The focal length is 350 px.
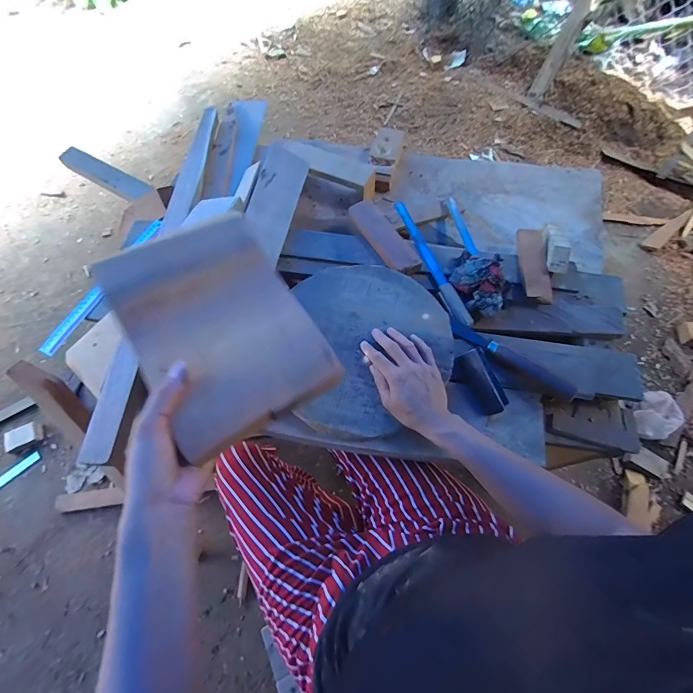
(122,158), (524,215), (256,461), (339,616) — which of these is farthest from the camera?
(122,158)

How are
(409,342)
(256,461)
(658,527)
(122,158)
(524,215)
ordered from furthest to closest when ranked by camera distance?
(122,158)
(658,527)
(524,215)
(256,461)
(409,342)

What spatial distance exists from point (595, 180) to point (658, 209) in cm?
134.2

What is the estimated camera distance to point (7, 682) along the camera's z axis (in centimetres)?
94.4

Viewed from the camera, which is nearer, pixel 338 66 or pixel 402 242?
pixel 402 242

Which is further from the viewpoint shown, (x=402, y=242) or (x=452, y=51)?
(x=452, y=51)

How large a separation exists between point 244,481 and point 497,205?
776 millimetres

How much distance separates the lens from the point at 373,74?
2.100m

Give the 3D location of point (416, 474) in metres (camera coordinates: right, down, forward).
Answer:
(0.112, 0.206, 0.568)

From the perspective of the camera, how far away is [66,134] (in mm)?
1893

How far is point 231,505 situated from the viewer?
0.575 meters

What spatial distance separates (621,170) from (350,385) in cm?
204.8

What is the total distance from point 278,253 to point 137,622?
1.816 ft

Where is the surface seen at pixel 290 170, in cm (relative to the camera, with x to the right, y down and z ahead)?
(-11.0, -34.8, 69.9)

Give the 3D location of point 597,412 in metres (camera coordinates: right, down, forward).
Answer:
(0.432, 0.114, 0.608)

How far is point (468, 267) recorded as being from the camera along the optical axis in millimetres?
611

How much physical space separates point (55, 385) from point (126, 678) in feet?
1.569

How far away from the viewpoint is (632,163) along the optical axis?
173.4 centimetres

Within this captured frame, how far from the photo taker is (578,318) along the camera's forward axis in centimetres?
62.0

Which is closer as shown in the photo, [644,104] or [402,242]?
[402,242]

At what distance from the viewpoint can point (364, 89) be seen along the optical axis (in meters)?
2.041

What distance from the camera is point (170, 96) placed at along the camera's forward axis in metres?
2.029

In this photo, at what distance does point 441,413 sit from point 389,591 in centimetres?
21.5
